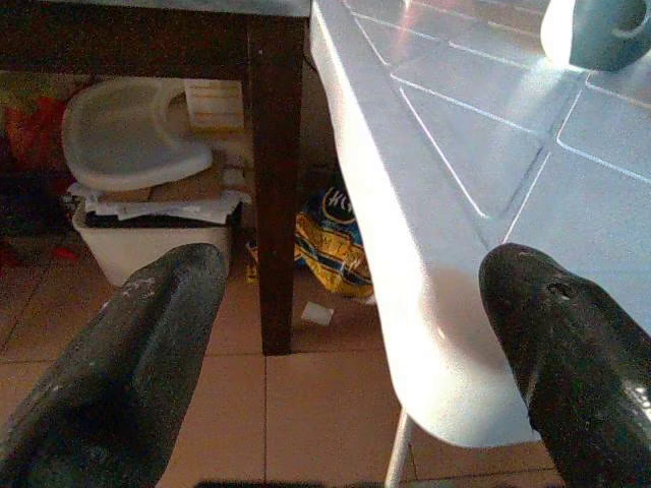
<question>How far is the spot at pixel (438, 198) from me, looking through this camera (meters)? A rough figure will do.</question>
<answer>0.15</answer>
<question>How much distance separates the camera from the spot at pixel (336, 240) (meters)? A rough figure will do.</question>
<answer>0.93</answer>
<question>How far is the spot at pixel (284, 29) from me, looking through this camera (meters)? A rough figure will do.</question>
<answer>0.43</answer>
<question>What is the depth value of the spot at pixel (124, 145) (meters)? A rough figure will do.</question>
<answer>0.85</answer>
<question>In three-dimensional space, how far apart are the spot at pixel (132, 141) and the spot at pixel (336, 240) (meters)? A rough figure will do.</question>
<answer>0.48</answer>
